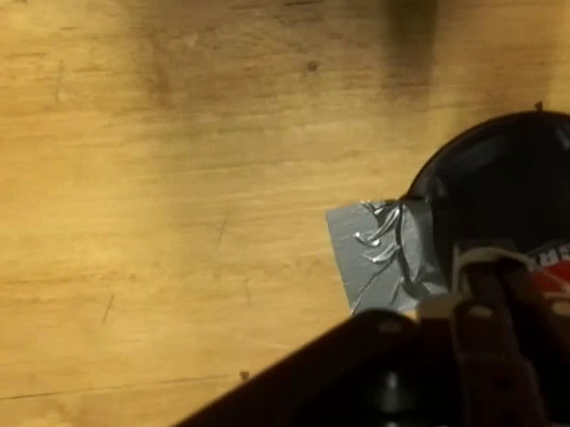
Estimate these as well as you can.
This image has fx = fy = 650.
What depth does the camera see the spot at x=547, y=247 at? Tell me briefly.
About 8.3 inches from the camera.
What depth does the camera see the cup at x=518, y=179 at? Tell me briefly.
About 9.5 inches from the camera.
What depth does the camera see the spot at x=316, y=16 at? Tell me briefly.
About 9.1 inches from the camera.
